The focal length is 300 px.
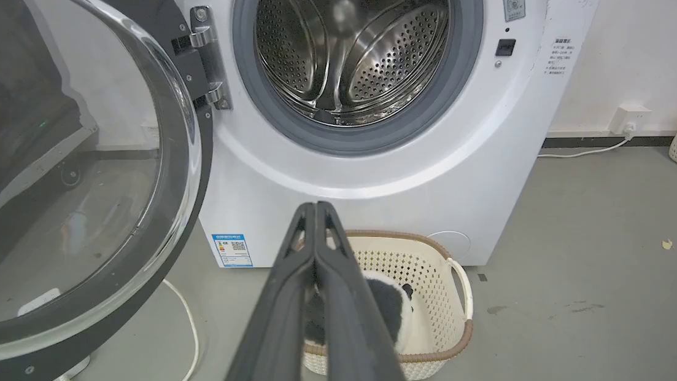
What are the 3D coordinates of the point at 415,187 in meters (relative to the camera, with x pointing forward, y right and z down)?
(0.534, 0.133, -0.004)

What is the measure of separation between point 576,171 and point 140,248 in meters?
1.21

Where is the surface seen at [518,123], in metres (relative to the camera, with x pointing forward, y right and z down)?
(0.461, 0.271, -0.100)

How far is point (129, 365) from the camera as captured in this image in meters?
0.53

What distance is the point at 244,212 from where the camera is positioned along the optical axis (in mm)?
567

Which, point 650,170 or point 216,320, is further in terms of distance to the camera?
point 650,170

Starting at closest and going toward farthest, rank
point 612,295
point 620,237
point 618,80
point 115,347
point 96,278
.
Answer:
point 96,278 < point 115,347 < point 612,295 < point 620,237 < point 618,80

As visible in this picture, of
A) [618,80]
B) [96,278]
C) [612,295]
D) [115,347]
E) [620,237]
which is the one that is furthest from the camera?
[618,80]

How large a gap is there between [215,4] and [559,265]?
86.1cm

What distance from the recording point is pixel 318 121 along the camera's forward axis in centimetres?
51.7

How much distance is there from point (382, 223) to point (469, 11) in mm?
366

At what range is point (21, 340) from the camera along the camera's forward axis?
0.644ft

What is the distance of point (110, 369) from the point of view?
0.53m

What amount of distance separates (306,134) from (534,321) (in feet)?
1.91

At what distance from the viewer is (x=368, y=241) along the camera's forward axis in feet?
1.96

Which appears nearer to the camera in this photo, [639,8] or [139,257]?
[139,257]

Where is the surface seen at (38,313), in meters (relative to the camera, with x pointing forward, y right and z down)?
(0.242, -0.268, 0.110)

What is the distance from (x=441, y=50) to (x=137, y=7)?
1.298 ft

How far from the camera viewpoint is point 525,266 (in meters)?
0.71

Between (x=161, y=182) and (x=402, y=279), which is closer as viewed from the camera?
(x=161, y=182)

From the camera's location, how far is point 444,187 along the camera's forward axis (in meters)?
0.53

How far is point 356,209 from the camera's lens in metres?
0.56

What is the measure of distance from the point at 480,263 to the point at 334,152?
42.4 centimetres
